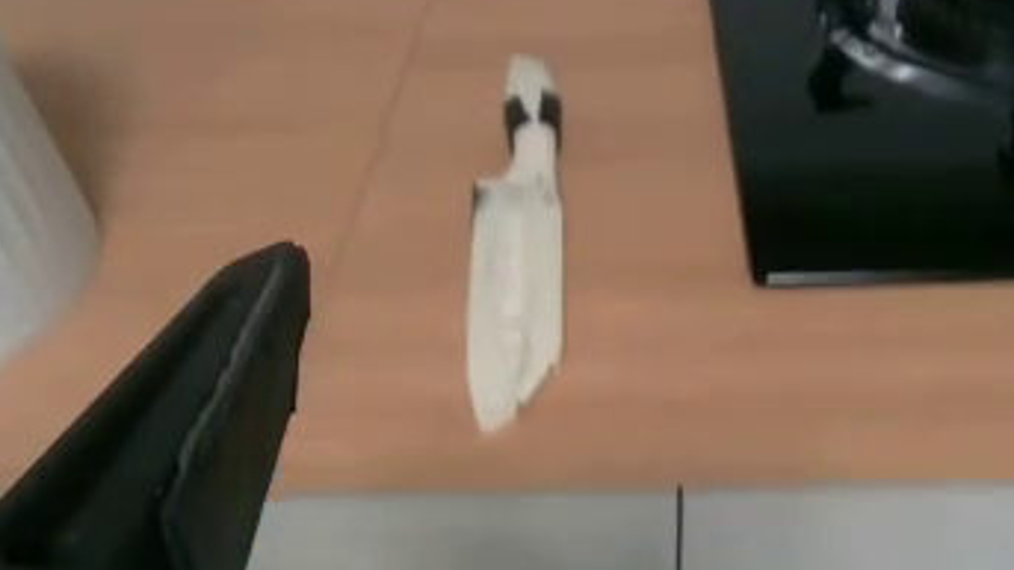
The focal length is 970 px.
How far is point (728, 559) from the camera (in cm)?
48.1
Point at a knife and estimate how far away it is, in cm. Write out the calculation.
Location: (512, 199)
Edge pixels: (474, 243), (559, 247)
Apparent size = sqrt((559 - 474)**2 + (247 - 243)**2) = 85 px
Actual size ~ 4.1 cm
Distance from the camera = focal length * actual size / apparent size = 970 * 4.1 / 85 = 46.8 cm
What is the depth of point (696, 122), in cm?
54.6
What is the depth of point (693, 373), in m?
0.414
